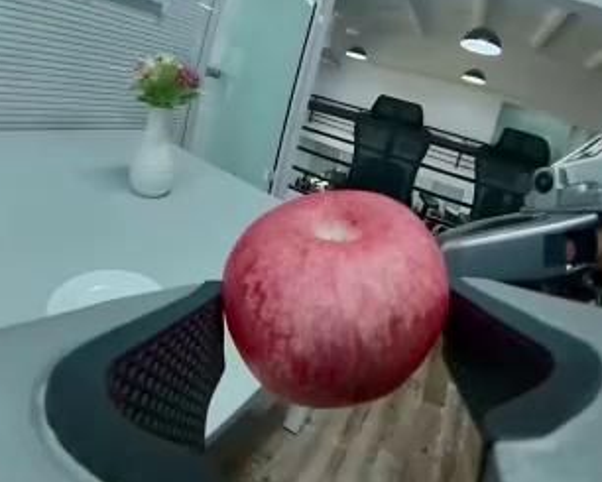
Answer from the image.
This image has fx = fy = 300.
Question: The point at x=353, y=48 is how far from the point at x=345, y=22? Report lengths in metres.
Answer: 0.49 meters

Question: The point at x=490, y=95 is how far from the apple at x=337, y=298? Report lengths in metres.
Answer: 5.24 meters

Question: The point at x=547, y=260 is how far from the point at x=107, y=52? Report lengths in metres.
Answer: 1.28 meters

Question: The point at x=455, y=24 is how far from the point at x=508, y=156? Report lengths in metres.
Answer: 3.82 meters

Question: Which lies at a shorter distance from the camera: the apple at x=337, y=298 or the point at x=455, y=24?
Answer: the apple at x=337, y=298

